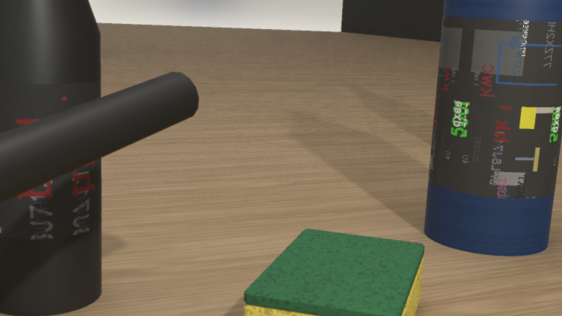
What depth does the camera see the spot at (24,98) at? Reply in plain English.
I'd estimate 0.349 metres.

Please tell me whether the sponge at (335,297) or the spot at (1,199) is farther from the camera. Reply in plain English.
The farther one is the sponge at (335,297).

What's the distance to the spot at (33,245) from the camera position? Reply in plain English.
Looks like 0.363 metres.

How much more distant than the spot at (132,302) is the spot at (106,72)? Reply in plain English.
It's 1.212 metres farther away.

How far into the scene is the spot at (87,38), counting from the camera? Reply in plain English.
About 0.361 metres.

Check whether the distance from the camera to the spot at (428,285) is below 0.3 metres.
No.

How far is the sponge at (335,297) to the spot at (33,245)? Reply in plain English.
0.150 metres

